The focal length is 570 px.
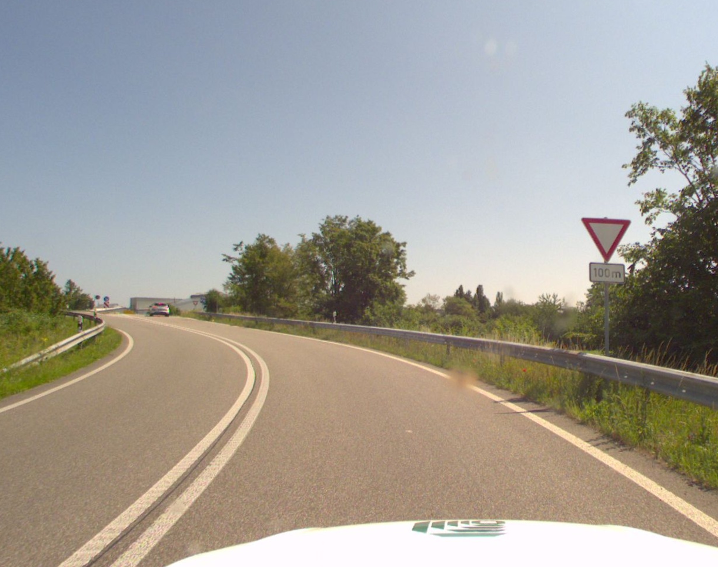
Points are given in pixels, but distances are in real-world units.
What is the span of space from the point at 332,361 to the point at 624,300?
27.6 ft

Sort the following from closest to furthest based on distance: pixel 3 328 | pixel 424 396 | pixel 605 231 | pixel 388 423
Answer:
1. pixel 388 423
2. pixel 605 231
3. pixel 424 396
4. pixel 3 328

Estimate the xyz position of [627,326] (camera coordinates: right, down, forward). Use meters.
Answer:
(5.77, 0.91, 11.41)

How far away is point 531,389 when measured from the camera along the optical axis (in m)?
9.20

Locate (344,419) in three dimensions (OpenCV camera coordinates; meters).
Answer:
(-0.14, 1.86, 7.96)

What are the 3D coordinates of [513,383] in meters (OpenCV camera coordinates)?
(2.82, 1.79, 9.94)

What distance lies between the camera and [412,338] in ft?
63.4

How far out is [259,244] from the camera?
57004mm

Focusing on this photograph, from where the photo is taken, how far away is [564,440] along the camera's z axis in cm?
604

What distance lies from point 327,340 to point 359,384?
15184 mm

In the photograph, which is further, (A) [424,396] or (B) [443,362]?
(B) [443,362]

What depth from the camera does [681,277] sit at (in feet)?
36.2

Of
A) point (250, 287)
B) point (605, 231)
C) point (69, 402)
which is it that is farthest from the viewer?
point (250, 287)

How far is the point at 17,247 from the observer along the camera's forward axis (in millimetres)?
36252

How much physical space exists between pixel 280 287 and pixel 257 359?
37.9 m

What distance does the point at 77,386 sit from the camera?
1297cm

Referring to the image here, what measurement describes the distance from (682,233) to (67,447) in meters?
10.9

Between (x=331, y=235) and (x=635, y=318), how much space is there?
35.5m

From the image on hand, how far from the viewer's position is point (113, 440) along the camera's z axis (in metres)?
7.44

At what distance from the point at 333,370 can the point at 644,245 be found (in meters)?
7.98

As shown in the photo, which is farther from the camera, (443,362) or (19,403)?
(443,362)

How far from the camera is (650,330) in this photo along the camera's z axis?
33.8 feet
